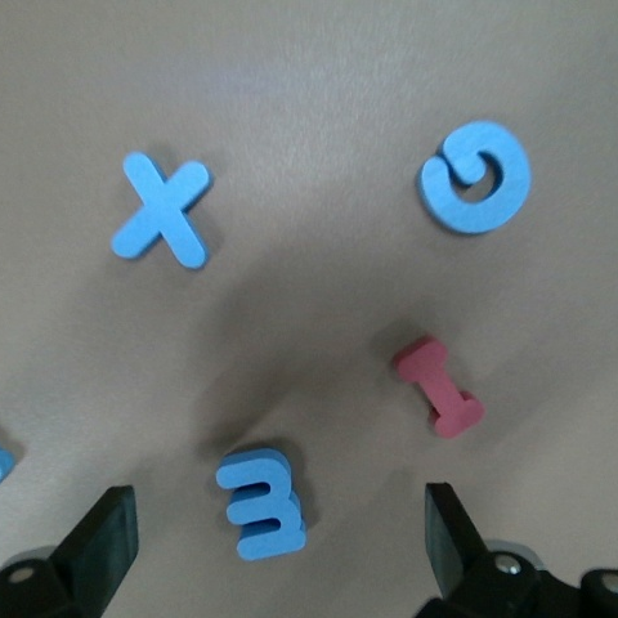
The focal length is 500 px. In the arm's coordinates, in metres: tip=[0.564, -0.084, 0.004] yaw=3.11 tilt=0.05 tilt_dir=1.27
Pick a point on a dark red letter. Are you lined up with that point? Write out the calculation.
Dark red letter: pixel (438, 385)
Spot straight below the gripper: (282, 489)
Gap right in the image ≈ 0.051 m
Gap up in the image ≈ 0.036 m
Image right, in the arm's axes = (cos(yaw), sin(yaw)) = (cos(3.11), sin(3.11)) = (-1.000, 0.032)
Image up, in the arm's axes = (-sin(yaw), cos(yaw)) = (-0.032, -1.000)
Move = gap right × image right + gap up × image up = 0.051 × (-1.000, 0.032) + 0.036 × (-0.032, -1.000) = (-0.052, -0.034) m
Target = tip + move = (0.564, -0.084) + (-0.052, -0.034) = (0.512, -0.118) m
Length of the move = √((-0.052)² + (-0.034)²) = 0.062 m
Lined up (within 0.02 m)? 0.062 ≥ 0.02, so no
